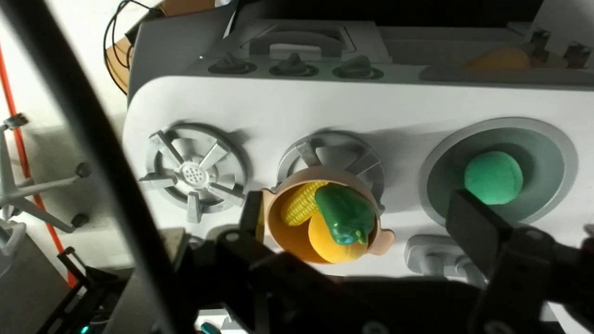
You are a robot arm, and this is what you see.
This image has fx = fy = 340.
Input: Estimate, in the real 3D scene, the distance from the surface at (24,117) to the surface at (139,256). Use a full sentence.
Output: In the real scene, the surface at (24,117) and the surface at (139,256) are separated by 73.4 inches, point to point.
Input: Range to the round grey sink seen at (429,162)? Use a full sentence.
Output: The scene depth at the round grey sink seen at (429,162) is 15.4 inches.
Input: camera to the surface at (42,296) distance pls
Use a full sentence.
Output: In camera coordinates, the surface at (42,296) has a depth of 73.8 inches.
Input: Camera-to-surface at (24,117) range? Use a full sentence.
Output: The camera is separated from the surface at (24,117) by 59.3 inches.
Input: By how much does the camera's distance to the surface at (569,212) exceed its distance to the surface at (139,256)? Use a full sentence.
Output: Measured from the camera, the surface at (569,212) sits behind the surface at (139,256) by 12.7 inches.
